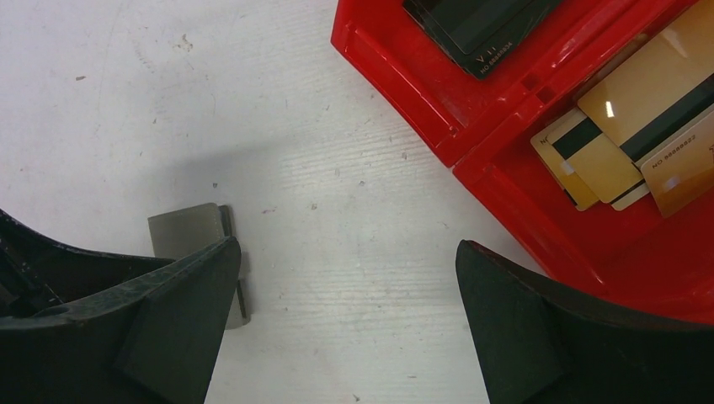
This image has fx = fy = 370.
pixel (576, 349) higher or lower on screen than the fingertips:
lower
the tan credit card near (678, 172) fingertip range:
7.7 inches
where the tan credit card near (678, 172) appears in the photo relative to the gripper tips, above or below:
above
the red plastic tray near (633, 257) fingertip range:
7.1 inches
